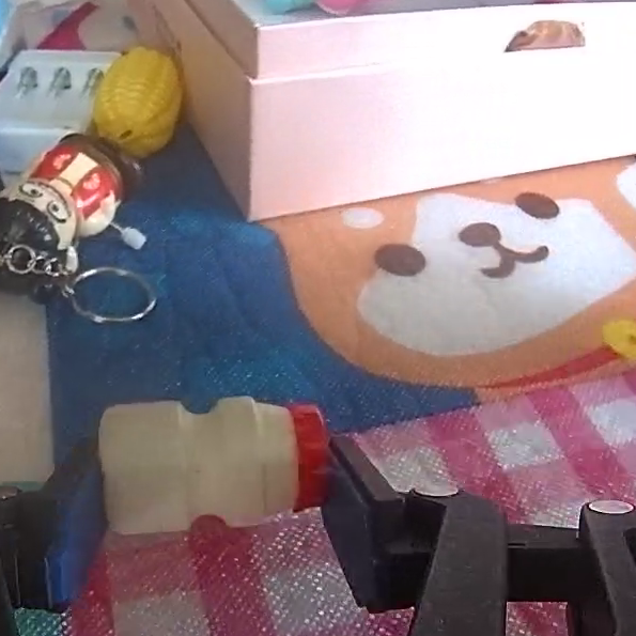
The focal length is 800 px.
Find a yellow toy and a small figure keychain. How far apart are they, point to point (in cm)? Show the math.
Yellow toy: pixel (140, 98), depth ≈ 27.7 cm
Small figure keychain: pixel (49, 211), depth ≈ 22.1 cm
Gap across the image ≈ 4.8 cm
Depth gap = 27.7 − 22.1 = 5.6 cm
Total distance = √(gap across the image² + depth gap²) = √(4.8² + 5.6²) = 7.4 cm
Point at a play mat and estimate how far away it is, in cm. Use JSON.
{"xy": [477, 307], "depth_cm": 22.5}
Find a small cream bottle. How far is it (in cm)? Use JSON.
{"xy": [199, 462], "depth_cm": 12.8}
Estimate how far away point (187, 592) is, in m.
0.154
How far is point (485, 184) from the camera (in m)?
0.279
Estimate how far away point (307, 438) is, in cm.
13.0
